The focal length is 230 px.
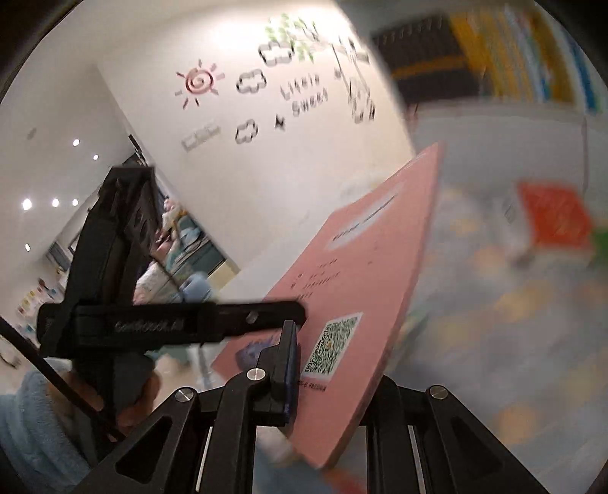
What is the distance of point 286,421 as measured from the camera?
67mm

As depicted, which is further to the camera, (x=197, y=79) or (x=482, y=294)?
(x=197, y=79)

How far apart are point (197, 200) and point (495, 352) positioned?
1472 millimetres

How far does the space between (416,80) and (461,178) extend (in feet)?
0.893

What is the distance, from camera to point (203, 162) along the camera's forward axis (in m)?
1.220

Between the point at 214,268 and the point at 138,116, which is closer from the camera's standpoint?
the point at 138,116

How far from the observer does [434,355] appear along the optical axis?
0.202 metres

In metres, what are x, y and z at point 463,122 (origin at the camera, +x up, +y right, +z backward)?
(0.336, 0.372, -0.379)

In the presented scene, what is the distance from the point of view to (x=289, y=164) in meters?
1.540

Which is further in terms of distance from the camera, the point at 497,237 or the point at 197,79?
the point at 197,79

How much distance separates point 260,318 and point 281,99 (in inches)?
68.62

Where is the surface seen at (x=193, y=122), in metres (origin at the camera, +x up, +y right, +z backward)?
(0.870, -0.675, -1.105)

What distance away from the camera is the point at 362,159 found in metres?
1.945

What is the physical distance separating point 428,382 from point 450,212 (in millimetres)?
308

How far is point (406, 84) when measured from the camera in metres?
0.422

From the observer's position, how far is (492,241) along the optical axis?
0.876 feet

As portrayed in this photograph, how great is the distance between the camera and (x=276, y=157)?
147.4cm

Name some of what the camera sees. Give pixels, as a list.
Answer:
- pink book [357, 288]
